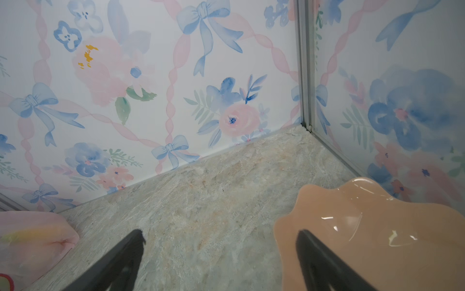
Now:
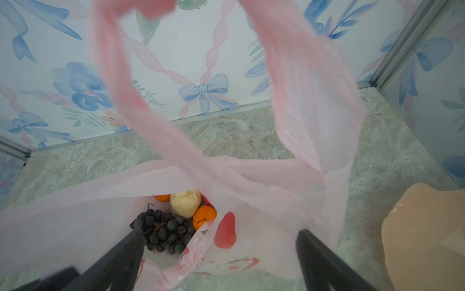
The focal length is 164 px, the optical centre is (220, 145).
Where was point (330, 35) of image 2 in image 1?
[247, 98]
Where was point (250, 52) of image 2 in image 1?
[195, 117]
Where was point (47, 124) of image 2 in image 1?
[57, 192]
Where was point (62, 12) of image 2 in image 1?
[74, 115]
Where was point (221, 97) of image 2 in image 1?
[185, 152]
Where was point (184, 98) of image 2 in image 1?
[157, 157]
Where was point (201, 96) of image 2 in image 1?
[169, 153]
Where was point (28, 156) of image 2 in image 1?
hidden
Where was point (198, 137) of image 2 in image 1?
[165, 186]
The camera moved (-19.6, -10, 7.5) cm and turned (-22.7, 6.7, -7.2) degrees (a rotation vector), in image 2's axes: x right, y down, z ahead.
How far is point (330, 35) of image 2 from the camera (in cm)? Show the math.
Match in image 1: (247, 98)
Lens distortion: small, but non-square pixels can throw off triangulation
Depth by eye ≈ 38.2 cm
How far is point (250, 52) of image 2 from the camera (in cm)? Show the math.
Match in image 1: (195, 117)
Lens distortion: small, but non-square pixels can throw off triangulation
Depth by eye ≈ 39.9 cm
